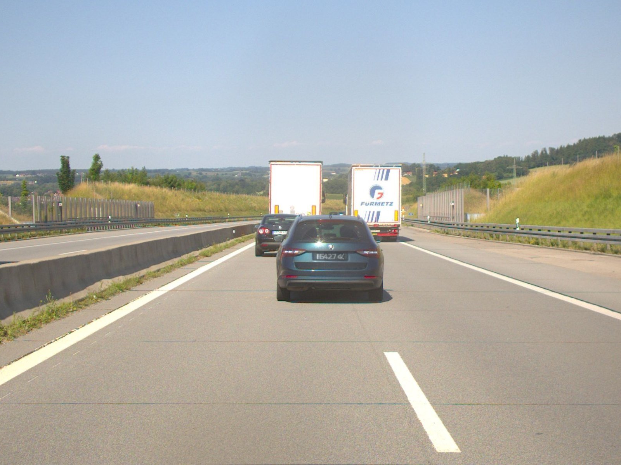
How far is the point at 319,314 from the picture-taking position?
19491 millimetres

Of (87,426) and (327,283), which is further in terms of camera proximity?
(327,283)

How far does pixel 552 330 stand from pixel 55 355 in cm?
668

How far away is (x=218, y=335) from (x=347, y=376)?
419 centimetres

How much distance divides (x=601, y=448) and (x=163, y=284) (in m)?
19.1

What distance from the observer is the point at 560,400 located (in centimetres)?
1076

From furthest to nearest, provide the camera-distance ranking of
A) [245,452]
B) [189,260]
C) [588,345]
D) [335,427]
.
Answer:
[189,260]
[588,345]
[335,427]
[245,452]

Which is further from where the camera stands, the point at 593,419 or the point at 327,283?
the point at 327,283

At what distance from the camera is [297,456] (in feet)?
27.1

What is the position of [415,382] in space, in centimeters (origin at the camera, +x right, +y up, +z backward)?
(94, -134, -1191)

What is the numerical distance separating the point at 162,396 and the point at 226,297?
12411 mm

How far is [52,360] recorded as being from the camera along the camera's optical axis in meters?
13.6

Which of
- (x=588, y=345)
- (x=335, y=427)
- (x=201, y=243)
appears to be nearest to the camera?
(x=335, y=427)

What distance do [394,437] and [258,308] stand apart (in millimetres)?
11995

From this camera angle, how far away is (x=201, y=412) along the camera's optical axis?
1008cm

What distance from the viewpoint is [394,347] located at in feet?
49.2

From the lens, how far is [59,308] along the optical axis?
732 inches

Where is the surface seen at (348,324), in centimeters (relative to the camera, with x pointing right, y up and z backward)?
(51, -123, -1788)

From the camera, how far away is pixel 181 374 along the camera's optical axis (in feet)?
40.5

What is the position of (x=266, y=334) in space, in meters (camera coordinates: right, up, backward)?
(-0.55, -1.25, -16.39)

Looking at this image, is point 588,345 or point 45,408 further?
point 588,345

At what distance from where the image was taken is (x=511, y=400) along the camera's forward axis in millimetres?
10881

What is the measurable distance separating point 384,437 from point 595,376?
4.02m
